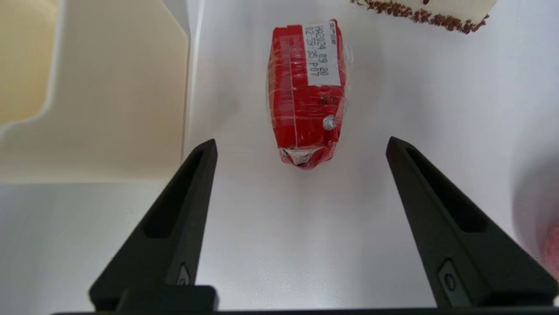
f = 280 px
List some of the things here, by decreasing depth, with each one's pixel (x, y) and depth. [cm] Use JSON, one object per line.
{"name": "cream plastic bin", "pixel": [91, 90], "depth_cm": 10.6}
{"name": "red wrapped package", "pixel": [307, 80], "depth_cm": 10.1}

